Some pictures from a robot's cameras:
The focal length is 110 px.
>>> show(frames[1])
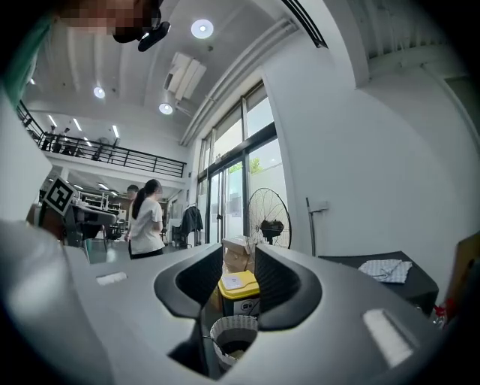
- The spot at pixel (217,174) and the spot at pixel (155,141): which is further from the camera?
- the spot at pixel (155,141)
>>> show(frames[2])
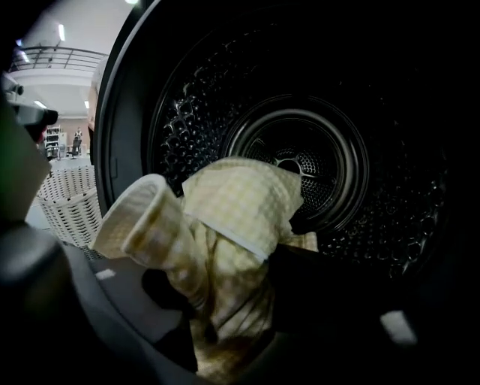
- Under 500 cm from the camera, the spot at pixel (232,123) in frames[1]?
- yes
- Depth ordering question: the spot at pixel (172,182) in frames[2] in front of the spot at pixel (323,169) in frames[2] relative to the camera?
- yes
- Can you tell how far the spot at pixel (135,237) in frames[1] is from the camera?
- 85 cm
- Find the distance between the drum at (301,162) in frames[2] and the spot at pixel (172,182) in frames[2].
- 44 cm
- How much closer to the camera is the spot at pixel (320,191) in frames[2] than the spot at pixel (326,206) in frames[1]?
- 54 cm
